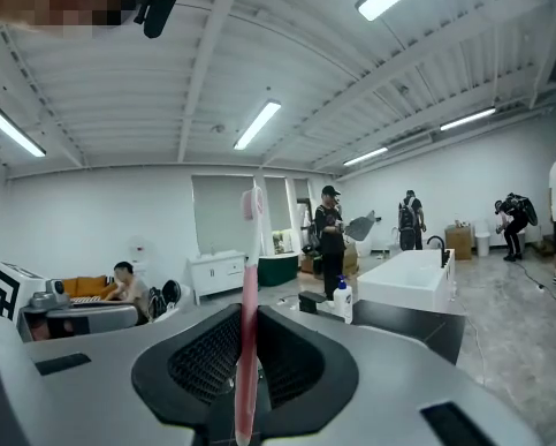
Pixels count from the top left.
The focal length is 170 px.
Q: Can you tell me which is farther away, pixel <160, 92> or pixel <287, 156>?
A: pixel <287, 156>
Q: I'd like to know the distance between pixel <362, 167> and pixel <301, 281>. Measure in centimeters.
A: 369
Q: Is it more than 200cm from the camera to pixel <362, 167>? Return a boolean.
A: true
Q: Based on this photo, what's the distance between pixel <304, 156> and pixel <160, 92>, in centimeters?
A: 357
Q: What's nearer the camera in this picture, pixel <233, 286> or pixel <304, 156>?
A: pixel <233, 286>
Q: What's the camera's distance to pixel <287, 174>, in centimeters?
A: 475
